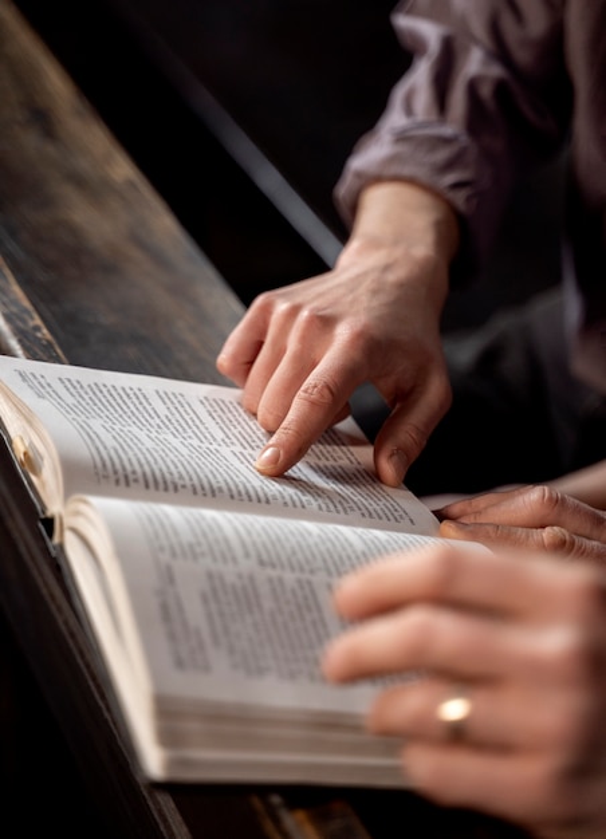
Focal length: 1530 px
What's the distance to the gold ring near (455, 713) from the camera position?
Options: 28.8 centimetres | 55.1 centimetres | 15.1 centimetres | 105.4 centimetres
55.1 centimetres
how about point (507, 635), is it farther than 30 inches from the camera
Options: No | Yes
No
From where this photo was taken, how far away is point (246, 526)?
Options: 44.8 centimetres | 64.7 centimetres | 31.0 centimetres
64.7 centimetres
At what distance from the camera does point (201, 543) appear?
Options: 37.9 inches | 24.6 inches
24.6 inches
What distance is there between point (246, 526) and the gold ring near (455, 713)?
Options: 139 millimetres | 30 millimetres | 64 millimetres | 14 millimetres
139 millimetres
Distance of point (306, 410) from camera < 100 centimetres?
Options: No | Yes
Yes
